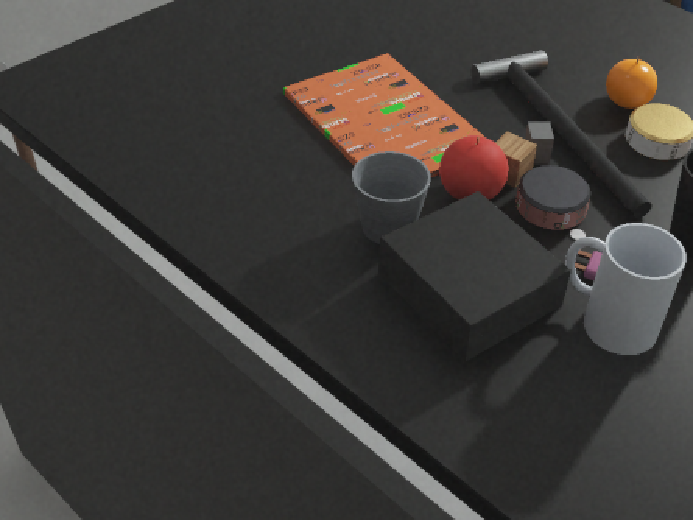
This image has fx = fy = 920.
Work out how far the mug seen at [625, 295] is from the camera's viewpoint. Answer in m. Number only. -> 0.87
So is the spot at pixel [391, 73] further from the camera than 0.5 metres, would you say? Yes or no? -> Yes.
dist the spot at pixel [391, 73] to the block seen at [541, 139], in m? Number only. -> 0.26
